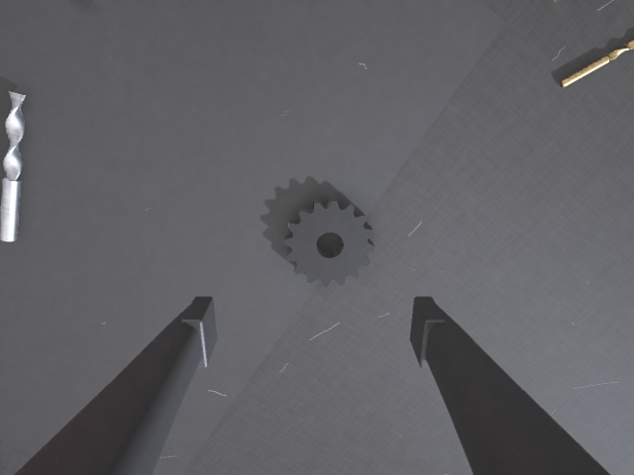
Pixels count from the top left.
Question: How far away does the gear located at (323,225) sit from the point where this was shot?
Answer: 20.1 cm.

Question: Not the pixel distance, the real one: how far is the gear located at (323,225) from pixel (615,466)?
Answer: 27.4 cm.

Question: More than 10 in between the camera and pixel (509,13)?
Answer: No.

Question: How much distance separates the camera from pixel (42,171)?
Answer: 19.3 cm.

